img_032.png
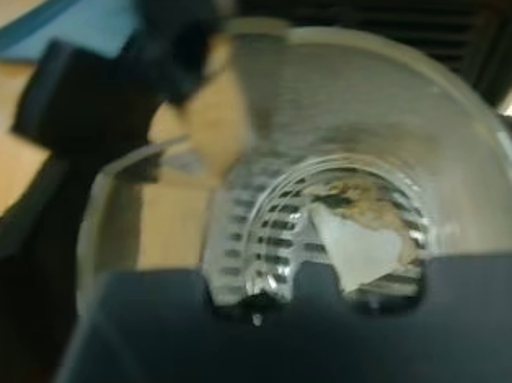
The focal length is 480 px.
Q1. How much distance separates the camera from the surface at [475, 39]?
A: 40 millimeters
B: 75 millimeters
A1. B

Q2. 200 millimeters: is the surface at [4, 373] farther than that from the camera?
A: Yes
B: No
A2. B

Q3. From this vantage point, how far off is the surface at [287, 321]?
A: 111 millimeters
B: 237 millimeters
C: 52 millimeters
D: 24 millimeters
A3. C

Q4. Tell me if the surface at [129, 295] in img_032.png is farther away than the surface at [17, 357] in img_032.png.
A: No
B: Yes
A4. A

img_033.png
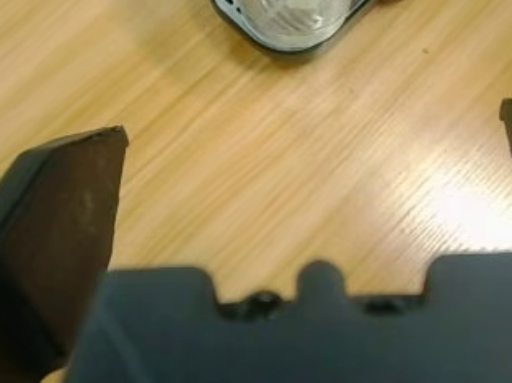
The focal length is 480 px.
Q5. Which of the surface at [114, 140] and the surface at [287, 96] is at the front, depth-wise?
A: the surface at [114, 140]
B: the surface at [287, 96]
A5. A

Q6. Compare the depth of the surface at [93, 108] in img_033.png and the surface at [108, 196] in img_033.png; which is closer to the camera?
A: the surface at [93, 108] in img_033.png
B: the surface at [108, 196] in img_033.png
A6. B

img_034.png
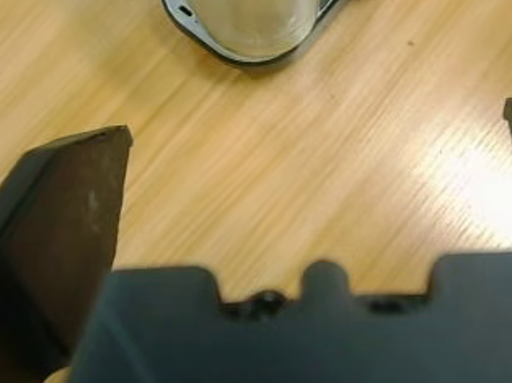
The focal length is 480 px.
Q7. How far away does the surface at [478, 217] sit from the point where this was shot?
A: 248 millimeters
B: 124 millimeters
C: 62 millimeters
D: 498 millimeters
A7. A

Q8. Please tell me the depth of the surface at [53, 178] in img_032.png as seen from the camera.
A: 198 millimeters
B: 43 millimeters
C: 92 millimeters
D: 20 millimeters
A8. C

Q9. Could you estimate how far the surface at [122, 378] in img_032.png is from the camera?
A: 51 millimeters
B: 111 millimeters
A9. A

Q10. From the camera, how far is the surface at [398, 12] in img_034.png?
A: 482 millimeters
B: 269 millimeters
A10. B

